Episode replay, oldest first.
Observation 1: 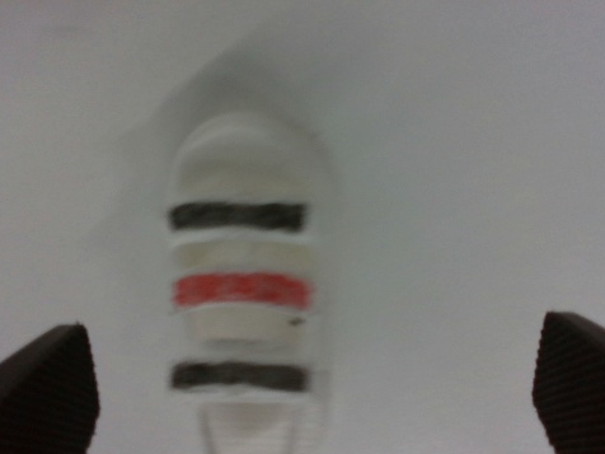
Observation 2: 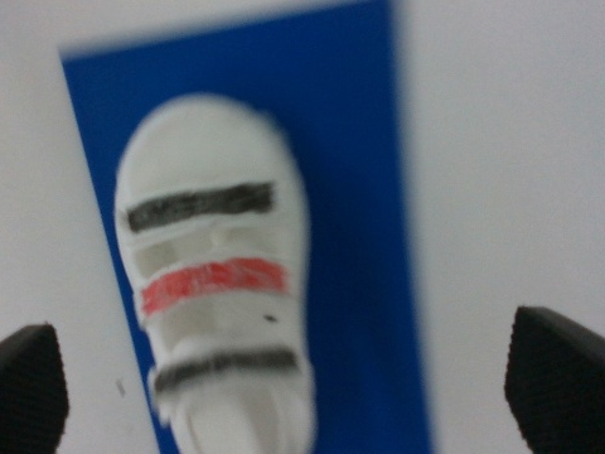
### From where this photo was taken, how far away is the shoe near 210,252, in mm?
190 mm.

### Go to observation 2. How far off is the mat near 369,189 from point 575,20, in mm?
92 mm.

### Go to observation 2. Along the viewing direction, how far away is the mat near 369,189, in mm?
213 mm.

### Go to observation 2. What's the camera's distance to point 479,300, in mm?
228 mm.

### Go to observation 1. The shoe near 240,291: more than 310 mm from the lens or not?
No.

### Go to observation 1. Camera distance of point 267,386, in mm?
161 mm.

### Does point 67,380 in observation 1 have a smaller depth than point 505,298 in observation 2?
Yes.

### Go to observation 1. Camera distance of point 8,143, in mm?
207 mm.

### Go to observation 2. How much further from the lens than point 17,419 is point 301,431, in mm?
102 mm.

